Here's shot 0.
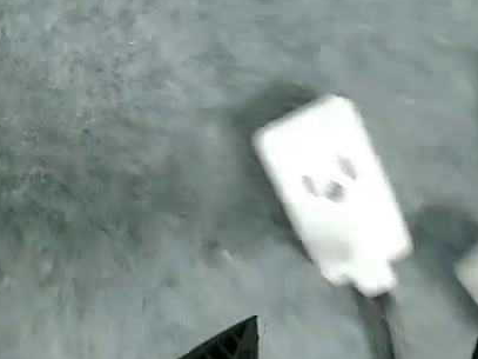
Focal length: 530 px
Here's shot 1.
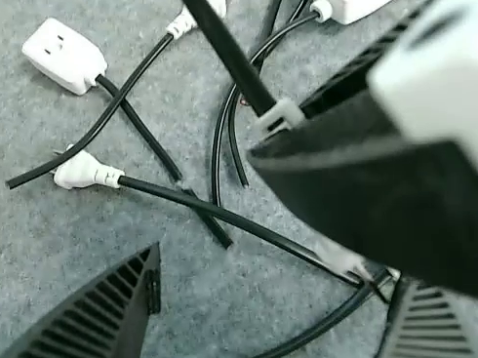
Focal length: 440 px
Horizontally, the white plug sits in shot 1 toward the left.
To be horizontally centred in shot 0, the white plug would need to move left.
